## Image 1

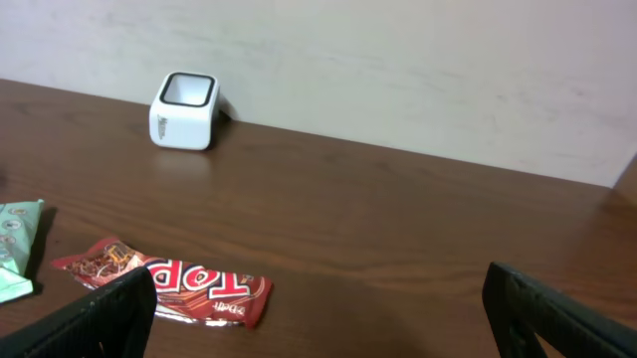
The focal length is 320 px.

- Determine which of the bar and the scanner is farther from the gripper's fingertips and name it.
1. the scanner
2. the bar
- 1
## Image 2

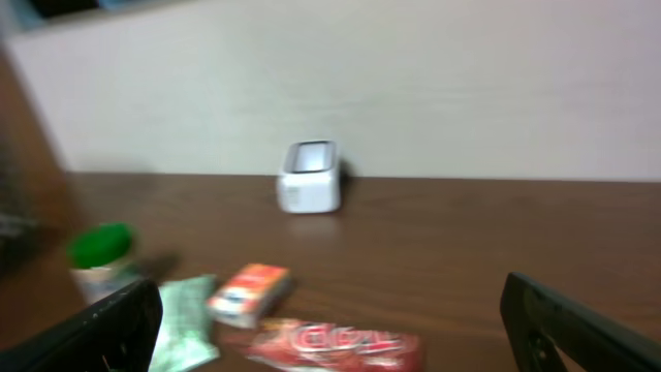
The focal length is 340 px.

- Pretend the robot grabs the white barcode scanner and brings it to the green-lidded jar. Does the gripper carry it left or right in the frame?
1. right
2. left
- 2
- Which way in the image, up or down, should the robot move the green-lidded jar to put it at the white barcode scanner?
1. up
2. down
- 1
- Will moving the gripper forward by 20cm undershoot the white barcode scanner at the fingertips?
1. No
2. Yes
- 2
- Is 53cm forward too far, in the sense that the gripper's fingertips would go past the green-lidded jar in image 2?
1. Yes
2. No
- 1
